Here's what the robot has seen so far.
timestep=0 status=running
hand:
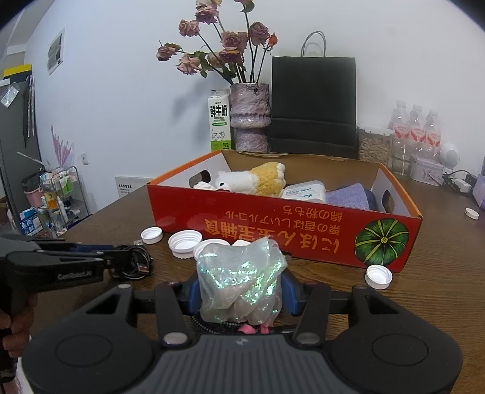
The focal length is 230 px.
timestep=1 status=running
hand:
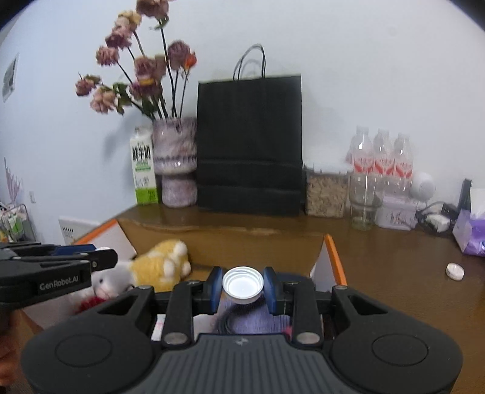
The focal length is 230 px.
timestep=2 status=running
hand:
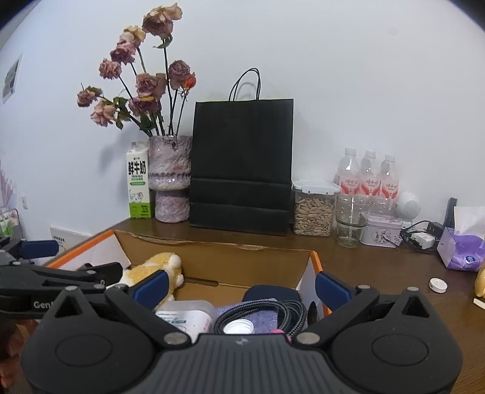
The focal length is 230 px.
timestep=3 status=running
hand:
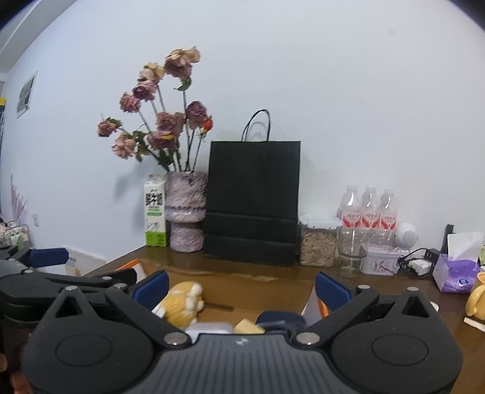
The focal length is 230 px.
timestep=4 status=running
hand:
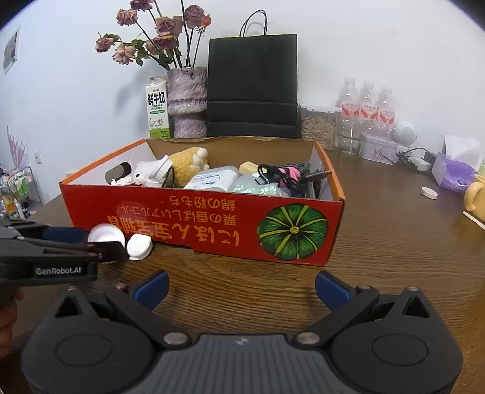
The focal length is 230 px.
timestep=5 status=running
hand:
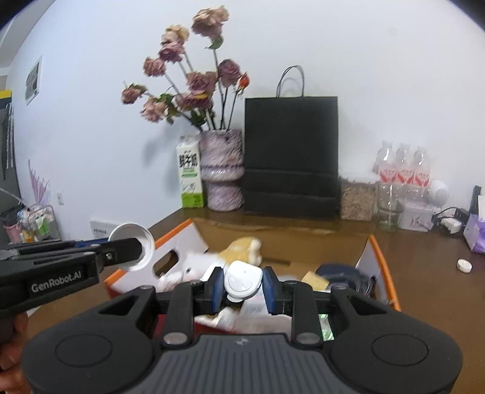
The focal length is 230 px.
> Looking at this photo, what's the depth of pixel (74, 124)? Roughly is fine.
921 mm.
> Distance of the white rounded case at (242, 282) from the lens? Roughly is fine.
133 mm.
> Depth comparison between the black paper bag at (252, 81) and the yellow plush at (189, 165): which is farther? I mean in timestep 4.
The black paper bag.
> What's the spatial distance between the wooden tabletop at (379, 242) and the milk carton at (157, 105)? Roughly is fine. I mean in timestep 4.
711 mm.
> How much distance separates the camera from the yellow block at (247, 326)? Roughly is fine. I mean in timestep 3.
251 mm.
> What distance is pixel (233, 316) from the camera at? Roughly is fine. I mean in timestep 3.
355 mm.
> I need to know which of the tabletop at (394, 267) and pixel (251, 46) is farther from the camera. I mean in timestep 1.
Pixel (251, 46).
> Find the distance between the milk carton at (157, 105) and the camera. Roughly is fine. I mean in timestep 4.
630 mm.
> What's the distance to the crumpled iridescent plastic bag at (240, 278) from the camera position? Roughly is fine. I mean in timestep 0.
118 mm.
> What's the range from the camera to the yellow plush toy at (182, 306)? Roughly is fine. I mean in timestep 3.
290 mm.
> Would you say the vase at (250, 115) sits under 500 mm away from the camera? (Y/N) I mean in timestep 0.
N.
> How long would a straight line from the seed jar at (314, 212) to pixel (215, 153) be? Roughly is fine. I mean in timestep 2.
280 mm.
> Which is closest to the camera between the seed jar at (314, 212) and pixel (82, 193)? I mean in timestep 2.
The seed jar at (314, 212).
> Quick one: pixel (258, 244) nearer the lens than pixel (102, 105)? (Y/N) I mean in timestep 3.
Y.
